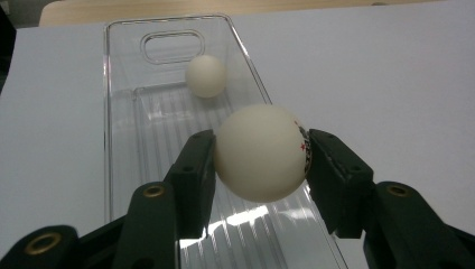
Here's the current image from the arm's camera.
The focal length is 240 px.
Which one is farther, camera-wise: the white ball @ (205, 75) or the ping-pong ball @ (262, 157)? white ball
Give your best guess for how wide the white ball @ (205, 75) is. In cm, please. 3.6
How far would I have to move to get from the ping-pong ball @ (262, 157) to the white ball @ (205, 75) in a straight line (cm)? 16.5
